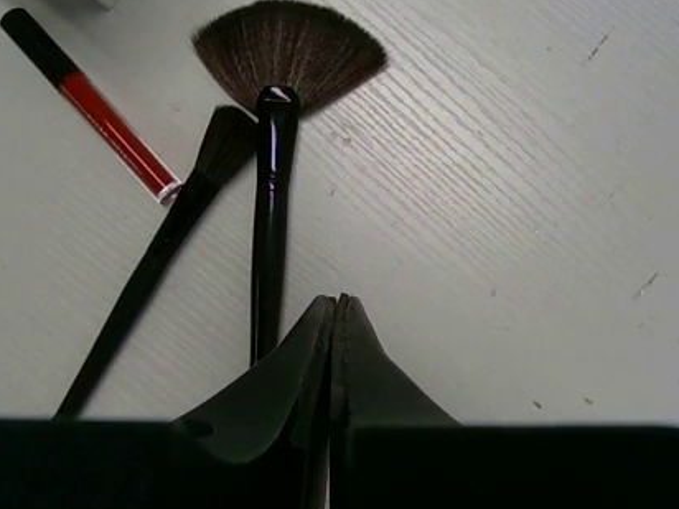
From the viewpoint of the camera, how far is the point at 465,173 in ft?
0.90

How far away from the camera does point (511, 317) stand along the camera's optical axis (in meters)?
0.28

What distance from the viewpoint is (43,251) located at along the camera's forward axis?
289mm

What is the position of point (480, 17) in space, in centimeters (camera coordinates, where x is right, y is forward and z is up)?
(6.1, 27.3, 10.2)

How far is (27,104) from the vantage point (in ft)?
0.94

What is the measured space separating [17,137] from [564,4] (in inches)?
9.68

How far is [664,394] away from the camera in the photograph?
0.896 feet

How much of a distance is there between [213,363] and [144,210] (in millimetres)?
73

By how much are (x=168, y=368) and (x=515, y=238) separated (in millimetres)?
161

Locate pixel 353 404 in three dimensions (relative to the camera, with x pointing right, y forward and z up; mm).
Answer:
(2, 86, -20)

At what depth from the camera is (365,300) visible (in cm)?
28.0

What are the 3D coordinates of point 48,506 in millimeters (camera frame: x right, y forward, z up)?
(-14, 33, -12)

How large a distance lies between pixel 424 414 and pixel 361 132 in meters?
0.21

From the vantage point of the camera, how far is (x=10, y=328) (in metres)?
0.29

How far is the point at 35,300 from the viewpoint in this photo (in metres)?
0.29

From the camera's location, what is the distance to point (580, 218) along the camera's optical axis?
10.75 inches

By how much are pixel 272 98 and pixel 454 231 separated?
0.316 feet

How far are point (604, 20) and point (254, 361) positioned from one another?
0.21 metres
